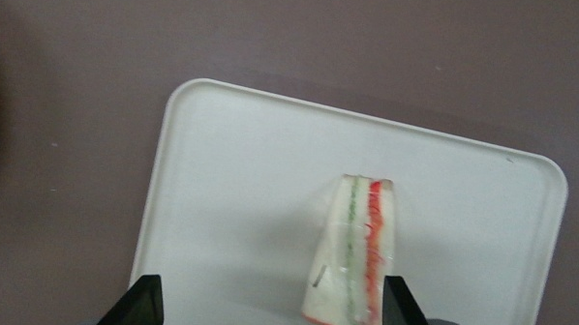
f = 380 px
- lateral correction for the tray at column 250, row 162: left 3.7 cm
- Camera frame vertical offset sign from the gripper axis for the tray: up
